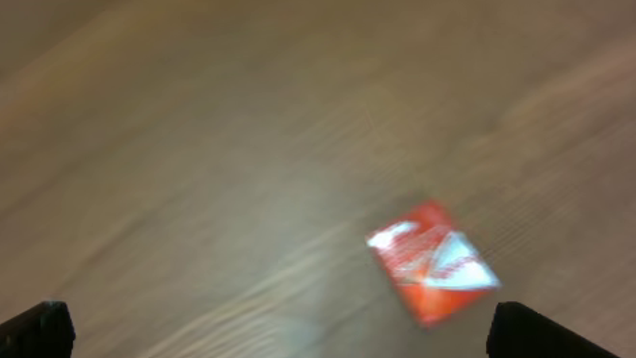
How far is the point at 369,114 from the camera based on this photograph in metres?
0.45

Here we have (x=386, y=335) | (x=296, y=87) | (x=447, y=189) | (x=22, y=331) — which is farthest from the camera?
(x=296, y=87)

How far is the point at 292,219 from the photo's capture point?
424 mm

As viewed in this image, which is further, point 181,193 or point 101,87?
point 101,87

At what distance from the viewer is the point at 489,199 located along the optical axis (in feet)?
1.38

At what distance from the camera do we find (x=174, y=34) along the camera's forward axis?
1.574ft

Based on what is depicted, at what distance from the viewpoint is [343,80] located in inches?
17.98

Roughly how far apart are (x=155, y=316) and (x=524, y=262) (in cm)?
34.0

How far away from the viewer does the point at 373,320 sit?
0.40m

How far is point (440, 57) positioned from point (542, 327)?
0.41 meters

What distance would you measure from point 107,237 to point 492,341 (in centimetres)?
41.4

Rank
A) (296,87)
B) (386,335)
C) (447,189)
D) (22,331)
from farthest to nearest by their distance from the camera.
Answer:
(296,87) → (447,189) → (386,335) → (22,331)

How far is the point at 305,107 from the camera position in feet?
1.48

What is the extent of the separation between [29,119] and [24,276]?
175mm

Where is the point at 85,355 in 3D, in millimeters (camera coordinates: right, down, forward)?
(-222, 169, 401)

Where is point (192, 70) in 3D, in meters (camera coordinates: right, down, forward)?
(-0.139, -0.119, 0.468)

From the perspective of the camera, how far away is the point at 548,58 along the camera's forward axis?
0.45 metres

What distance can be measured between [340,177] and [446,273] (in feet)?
0.42

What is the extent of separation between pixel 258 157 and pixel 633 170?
345 mm

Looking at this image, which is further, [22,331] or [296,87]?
[296,87]

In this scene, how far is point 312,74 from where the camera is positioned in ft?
1.51

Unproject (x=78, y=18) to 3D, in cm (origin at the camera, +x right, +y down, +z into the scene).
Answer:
(-28.2, -19.0, 48.3)

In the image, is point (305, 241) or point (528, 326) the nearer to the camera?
point (528, 326)
